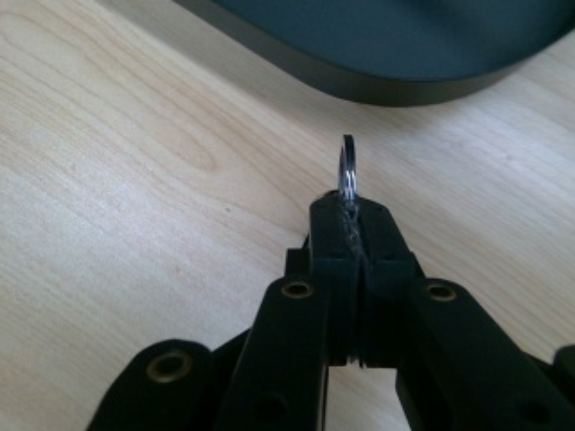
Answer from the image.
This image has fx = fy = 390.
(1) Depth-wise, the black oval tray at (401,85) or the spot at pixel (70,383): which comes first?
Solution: the black oval tray at (401,85)
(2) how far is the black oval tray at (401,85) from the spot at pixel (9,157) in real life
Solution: 14.7 centimeters
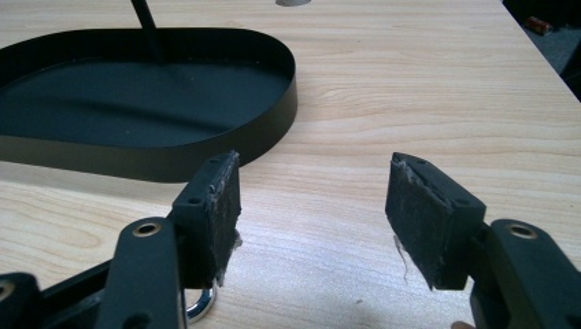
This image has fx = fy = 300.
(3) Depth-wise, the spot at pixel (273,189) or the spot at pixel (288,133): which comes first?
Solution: the spot at pixel (273,189)
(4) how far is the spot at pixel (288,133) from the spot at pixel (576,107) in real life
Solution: 19.7 centimeters
